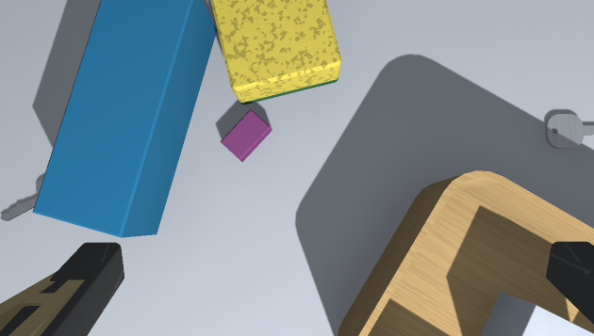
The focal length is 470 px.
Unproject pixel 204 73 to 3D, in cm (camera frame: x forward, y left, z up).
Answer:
(34.1, 6.8, 6.9)

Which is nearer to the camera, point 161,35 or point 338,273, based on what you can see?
point 161,35

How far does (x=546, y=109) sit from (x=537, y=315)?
147mm

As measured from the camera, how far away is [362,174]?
331 mm

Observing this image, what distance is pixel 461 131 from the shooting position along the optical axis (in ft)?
1.09

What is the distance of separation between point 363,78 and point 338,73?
0.088 feet

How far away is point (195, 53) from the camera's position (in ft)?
1.02

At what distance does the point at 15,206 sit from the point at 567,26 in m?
0.42

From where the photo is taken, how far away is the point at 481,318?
1.031 feet

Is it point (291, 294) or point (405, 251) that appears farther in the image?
point (291, 294)

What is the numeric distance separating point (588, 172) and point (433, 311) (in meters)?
0.14

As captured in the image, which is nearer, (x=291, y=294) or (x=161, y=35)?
(x=161, y=35)

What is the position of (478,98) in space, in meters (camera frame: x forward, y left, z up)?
(0.334, -0.129, 0.049)

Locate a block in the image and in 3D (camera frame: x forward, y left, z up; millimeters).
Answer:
[246, 136], at (323, 35, 22)

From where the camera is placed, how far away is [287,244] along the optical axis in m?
0.33

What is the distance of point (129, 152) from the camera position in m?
0.27

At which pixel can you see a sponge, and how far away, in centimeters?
(271,19), 30.4 centimeters

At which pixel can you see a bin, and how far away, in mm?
[465, 289], 317 mm

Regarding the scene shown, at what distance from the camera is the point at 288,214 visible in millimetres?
329

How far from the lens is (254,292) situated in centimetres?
32.4

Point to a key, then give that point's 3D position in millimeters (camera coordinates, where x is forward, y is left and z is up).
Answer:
[575,131], at (326, -192, 25)
